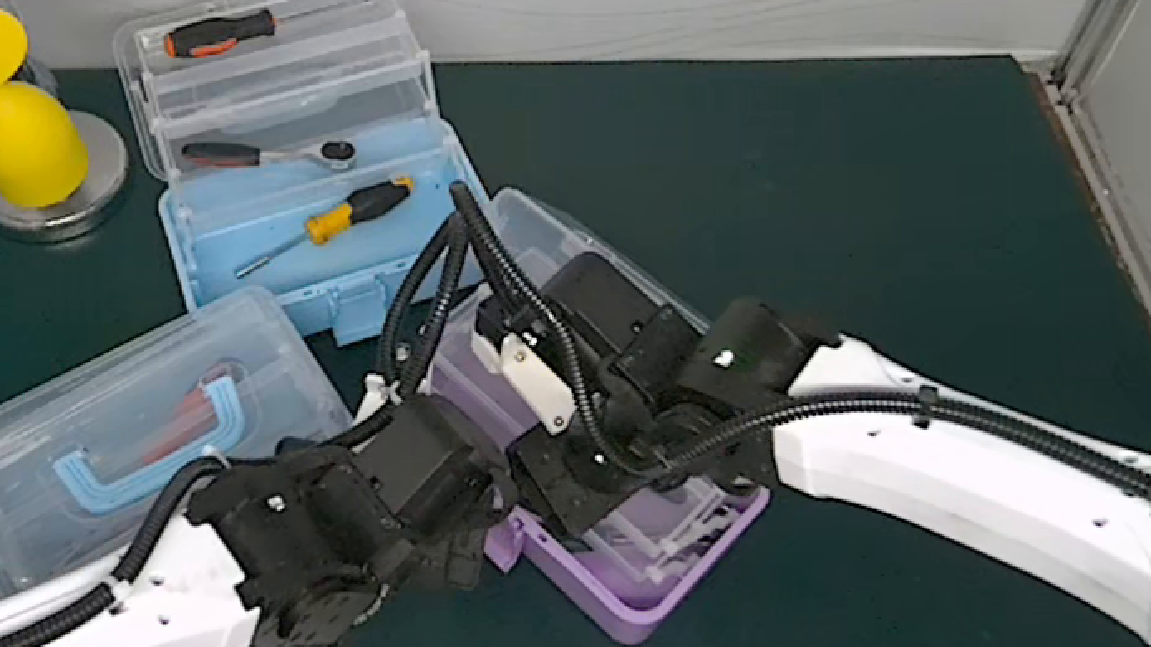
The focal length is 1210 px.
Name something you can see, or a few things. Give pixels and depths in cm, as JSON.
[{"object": "yellow handled screwdriver", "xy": [362, 204], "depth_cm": 109.0}, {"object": "yellow cone on metal stand", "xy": [38, 165], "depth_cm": 96.4}, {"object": "orange black screwdriver in lid", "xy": [194, 40], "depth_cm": 104.1}]
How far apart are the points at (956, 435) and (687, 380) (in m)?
0.12
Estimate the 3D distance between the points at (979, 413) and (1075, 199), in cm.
74.3
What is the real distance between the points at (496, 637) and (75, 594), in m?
0.45
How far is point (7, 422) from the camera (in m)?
0.85
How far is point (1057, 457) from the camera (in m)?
0.50
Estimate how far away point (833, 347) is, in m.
0.57
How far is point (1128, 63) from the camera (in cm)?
122.4
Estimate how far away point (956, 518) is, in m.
0.52
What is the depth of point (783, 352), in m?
0.58
